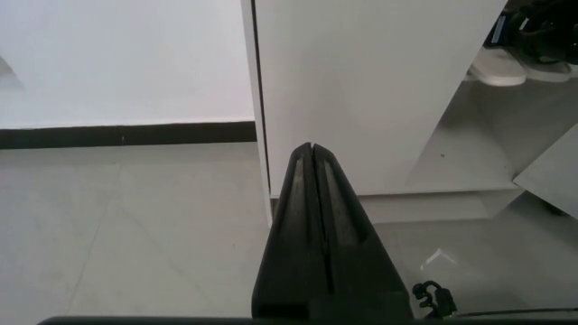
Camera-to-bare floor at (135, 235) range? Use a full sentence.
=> In this image, the depth of the bare floor at (135, 235) is roughly 0.506 meters.
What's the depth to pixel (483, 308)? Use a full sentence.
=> The camera sees pixel (483, 308) at a depth of 0.446 meters.
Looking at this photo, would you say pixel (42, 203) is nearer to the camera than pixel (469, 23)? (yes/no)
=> No.
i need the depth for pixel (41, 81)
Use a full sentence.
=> The distance from the camera to pixel (41, 81) is 0.495 meters.
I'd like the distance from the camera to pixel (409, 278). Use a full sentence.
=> The depth of pixel (409, 278) is 0.472 meters.
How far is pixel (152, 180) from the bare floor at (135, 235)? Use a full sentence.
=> The segment joining pixel (152, 180) and the bare floor at (135, 235) has a length of 0.112 meters.
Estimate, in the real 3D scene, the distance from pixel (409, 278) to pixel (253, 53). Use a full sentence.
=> As the crow flies, pixel (409, 278) to pixel (253, 53) is 0.422 meters.
